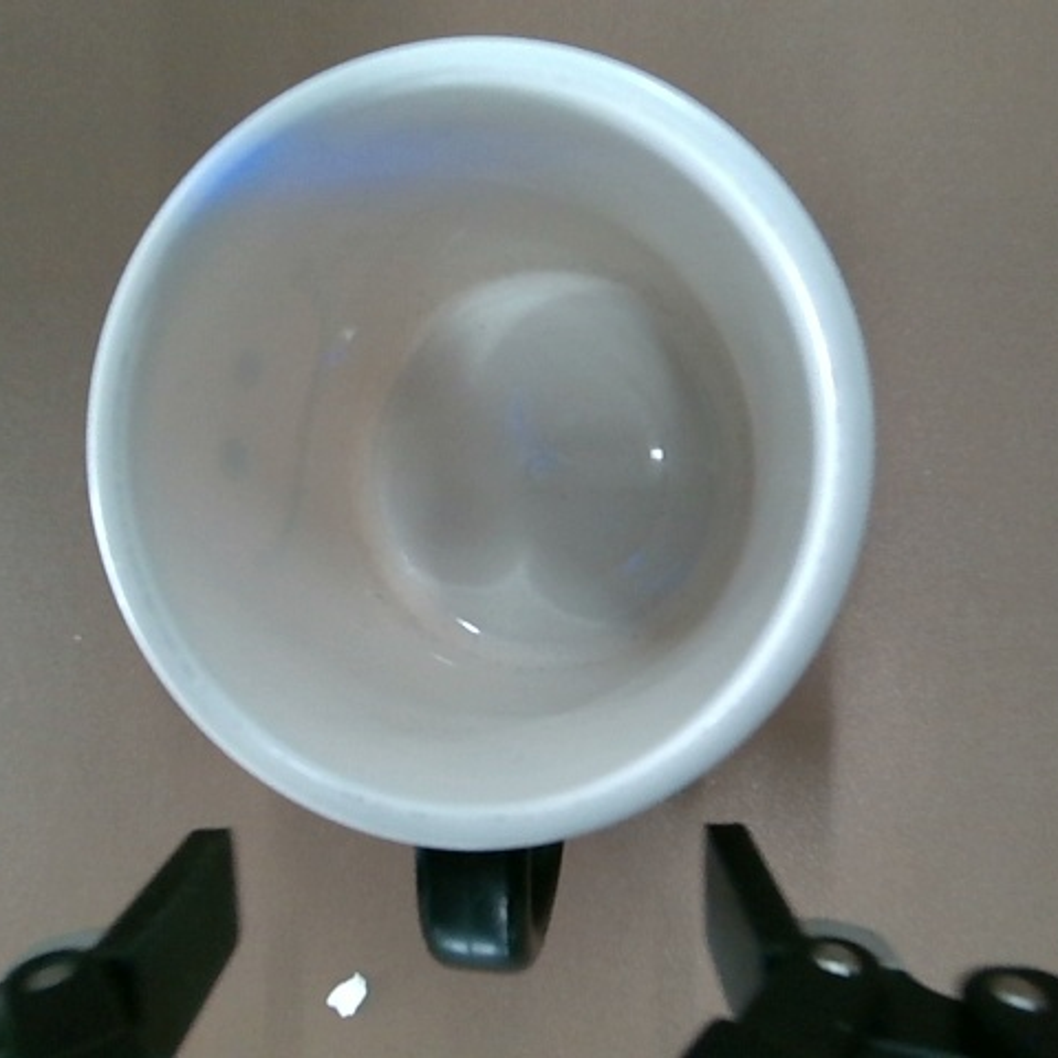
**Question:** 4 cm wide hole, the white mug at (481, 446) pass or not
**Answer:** No

